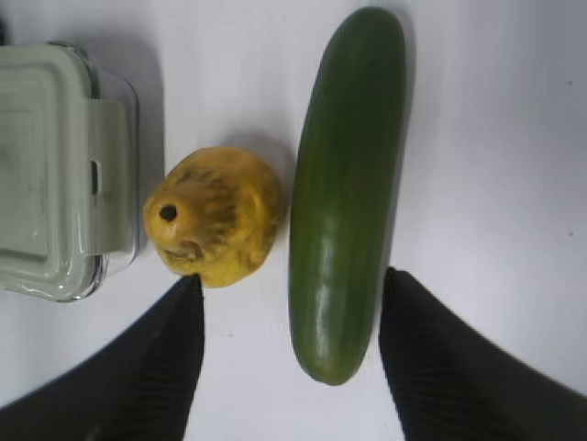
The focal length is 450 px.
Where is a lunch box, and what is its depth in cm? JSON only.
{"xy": [55, 165], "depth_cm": 23.9}
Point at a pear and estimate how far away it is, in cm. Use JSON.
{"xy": [215, 216], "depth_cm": 19.4}
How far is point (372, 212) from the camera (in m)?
0.203
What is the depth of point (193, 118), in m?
0.272
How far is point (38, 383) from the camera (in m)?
0.359
